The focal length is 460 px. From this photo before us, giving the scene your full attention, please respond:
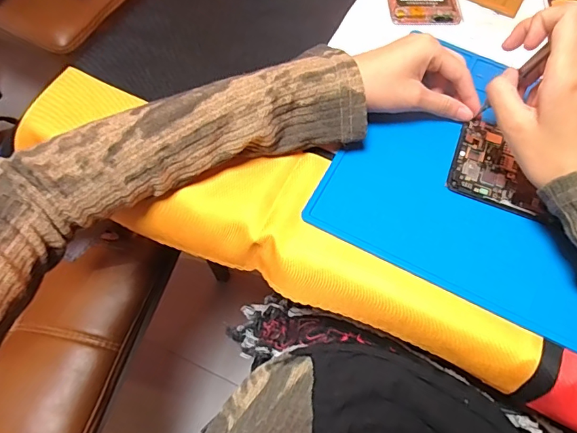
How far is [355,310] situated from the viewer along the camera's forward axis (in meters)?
0.34

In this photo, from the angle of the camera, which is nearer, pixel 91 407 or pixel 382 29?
pixel 382 29

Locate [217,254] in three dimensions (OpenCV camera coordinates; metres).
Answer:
(-0.054, 0.029, 0.367)

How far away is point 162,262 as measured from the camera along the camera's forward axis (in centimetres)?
66.6

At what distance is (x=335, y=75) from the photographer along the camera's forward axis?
329 mm

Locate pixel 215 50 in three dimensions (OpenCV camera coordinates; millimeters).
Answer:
(-67, -155, 429)

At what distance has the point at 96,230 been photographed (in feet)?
1.89

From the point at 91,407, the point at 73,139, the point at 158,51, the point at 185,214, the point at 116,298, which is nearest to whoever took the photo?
the point at 73,139

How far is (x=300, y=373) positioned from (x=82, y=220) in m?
0.20

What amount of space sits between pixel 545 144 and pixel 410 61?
119 mm

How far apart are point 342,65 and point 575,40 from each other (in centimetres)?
15.4

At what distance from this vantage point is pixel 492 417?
341 millimetres

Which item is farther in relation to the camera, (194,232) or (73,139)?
(194,232)

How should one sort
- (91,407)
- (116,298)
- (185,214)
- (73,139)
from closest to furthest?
(73,139) → (185,214) → (91,407) → (116,298)

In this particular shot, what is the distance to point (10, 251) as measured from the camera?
288 millimetres

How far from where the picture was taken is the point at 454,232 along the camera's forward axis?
34.9 centimetres

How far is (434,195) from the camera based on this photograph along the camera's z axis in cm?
35.7

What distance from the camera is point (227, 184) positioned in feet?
1.17

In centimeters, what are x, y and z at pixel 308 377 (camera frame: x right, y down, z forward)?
(1.7, 12.5, 36.9)

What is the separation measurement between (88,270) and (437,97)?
52.0 cm

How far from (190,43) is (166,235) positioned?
0.18 m

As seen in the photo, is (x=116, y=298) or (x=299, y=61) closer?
(x=299, y=61)

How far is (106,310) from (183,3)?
1.375 feet
